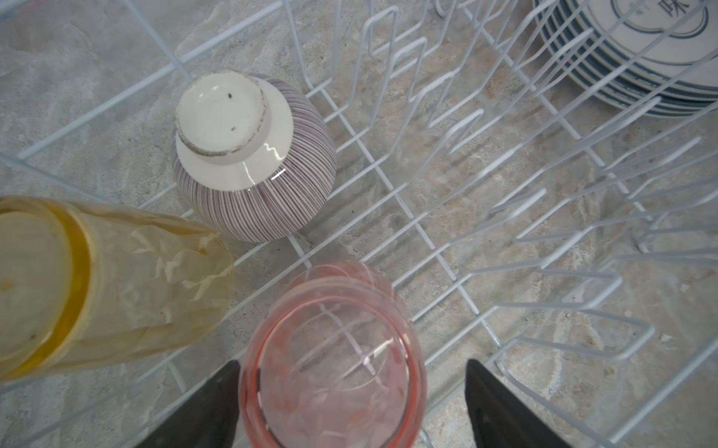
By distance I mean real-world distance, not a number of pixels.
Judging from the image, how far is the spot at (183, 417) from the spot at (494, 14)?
35.2 centimetres
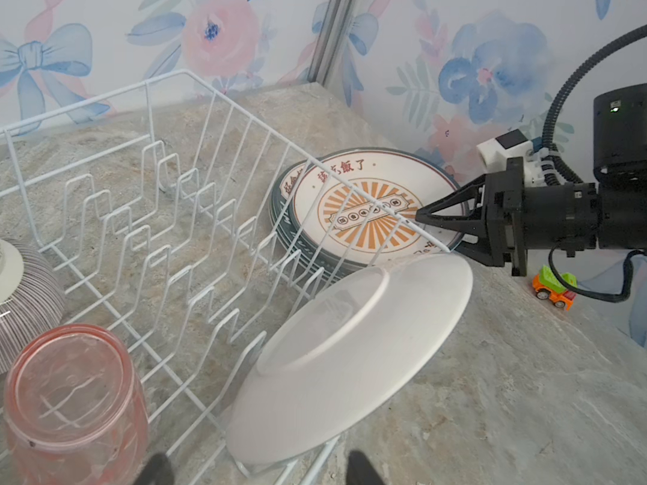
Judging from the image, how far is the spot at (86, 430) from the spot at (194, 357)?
15.8 centimetres
